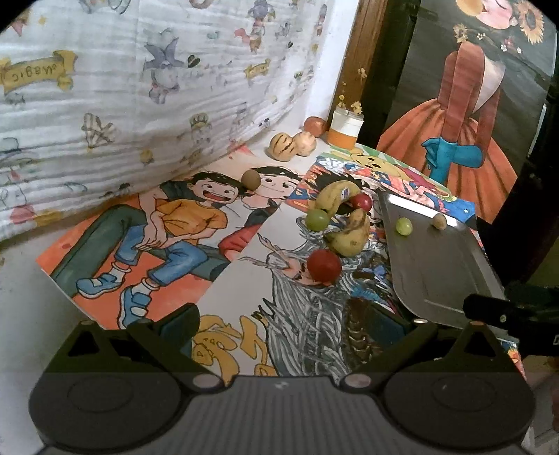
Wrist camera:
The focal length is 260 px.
the spot at (260, 111) depth (from camera):
42 centimeters
the spot at (241, 216) depth (from camera):
29 centimeters
the spot at (477, 84) depth (from camera):
59 centimeters
the spot at (117, 182) depth (from camera):
20 centimeters
